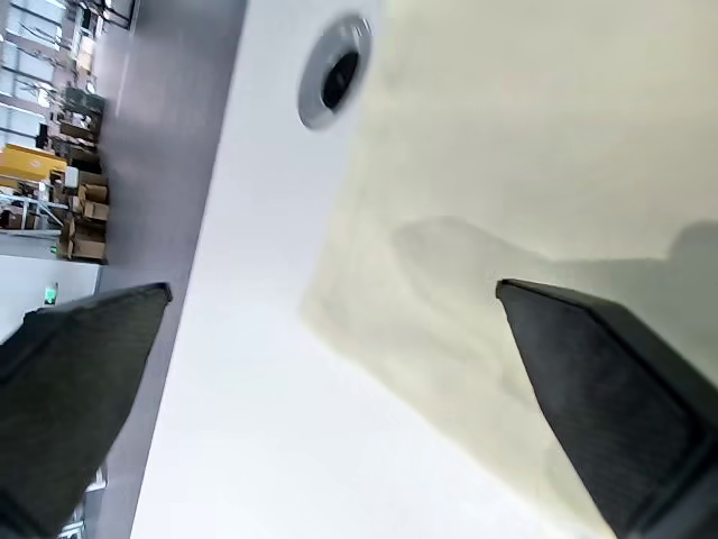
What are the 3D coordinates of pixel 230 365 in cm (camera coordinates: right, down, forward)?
(-10.5, 6.7, 28.1)

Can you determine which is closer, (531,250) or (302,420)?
(531,250)

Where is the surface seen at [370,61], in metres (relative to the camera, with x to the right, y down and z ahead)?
(0.007, -0.120, 0.184)

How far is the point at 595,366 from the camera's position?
6.1 cm

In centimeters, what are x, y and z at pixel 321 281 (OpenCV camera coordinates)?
(-2.1, -0.2, 19.3)

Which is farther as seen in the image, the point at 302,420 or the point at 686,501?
the point at 302,420

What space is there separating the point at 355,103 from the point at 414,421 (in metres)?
0.167

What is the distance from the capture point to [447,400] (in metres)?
0.125

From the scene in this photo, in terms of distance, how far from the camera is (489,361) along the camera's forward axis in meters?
0.114

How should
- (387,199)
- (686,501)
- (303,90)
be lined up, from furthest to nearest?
(303,90)
(387,199)
(686,501)

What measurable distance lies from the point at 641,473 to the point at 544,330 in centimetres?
3.0

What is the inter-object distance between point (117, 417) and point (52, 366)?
2.4 cm

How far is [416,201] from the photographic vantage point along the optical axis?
0.478 feet

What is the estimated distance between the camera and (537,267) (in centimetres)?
10.6

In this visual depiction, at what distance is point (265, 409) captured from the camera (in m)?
0.232

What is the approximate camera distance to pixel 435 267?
13.4 cm

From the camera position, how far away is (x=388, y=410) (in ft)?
0.479

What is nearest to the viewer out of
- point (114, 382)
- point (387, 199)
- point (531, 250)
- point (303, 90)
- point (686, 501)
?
point (686, 501)

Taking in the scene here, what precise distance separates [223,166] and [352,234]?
0.224 m

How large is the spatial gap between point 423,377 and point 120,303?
0.103 meters

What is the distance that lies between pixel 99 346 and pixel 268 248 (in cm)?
18.2

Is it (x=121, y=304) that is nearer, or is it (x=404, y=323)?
(x=121, y=304)

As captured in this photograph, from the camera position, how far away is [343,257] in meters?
0.180
